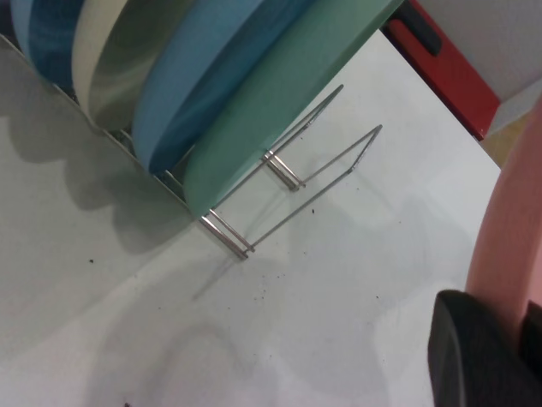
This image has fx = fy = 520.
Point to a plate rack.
(228,236)
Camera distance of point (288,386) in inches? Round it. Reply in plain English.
It's 13 in away.
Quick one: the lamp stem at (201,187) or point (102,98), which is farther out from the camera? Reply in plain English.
No lamp stem in view, so I can't say.
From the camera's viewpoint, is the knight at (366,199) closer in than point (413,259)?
I can't find the knight in this picture.
